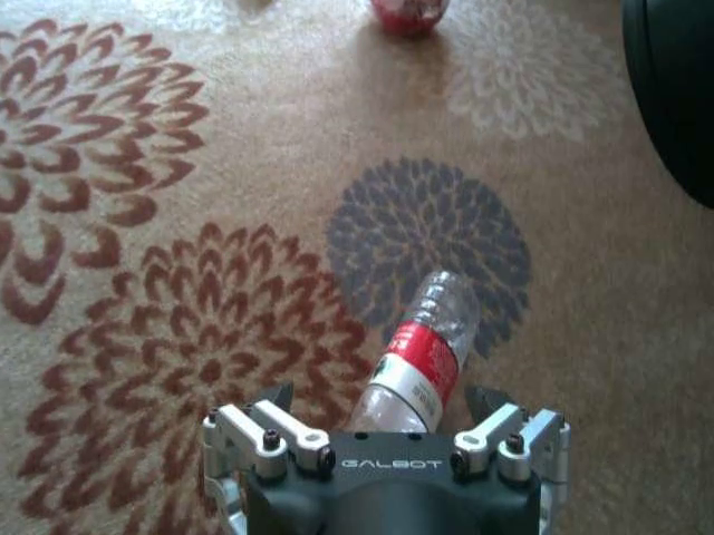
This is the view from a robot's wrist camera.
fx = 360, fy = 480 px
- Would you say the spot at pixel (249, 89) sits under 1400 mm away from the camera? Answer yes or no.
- yes
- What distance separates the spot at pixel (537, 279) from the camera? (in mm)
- roughly 406 mm
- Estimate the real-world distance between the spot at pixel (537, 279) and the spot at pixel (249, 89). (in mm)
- roughly 474 mm
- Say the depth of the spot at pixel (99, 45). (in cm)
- roughly 63.7 cm
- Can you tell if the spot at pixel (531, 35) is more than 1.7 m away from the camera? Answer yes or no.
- no
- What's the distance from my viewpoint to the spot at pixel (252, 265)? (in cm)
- roughly 40.3 cm
